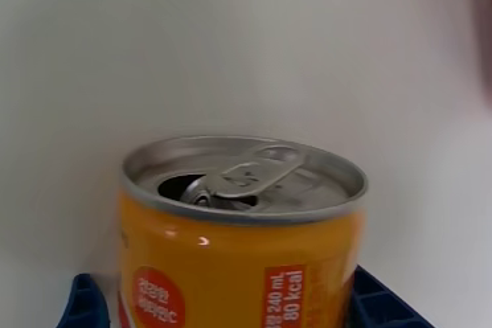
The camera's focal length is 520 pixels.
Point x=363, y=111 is 0.000 m above the tabletop.
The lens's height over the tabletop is 0.127 m.
